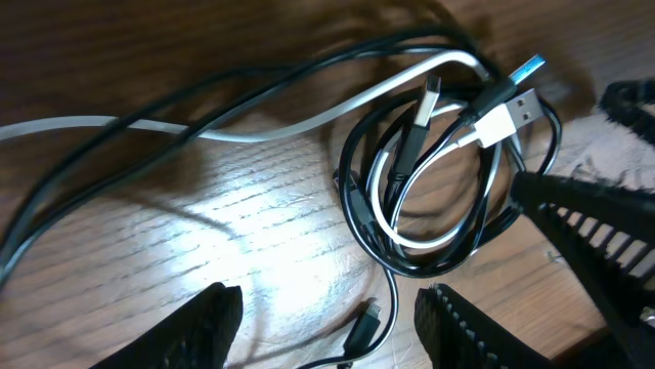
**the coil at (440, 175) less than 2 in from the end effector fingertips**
No.

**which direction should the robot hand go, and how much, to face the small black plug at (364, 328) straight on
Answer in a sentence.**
The alignment correction needed for the small black plug at (364, 328) in the gripper's frame is 0.7 in right and 2.8 in down.

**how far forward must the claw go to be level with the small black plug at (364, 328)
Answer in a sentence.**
The along-axis distance from the fingertips to the small black plug at (364, 328) works out to 2.0 in.

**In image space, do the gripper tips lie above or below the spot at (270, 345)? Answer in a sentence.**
The gripper tips appear above the spot at (270, 345) in the frame.

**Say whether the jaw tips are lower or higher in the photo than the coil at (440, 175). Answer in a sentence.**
In the photo, the jaw tips appear lower than the coil at (440, 175).

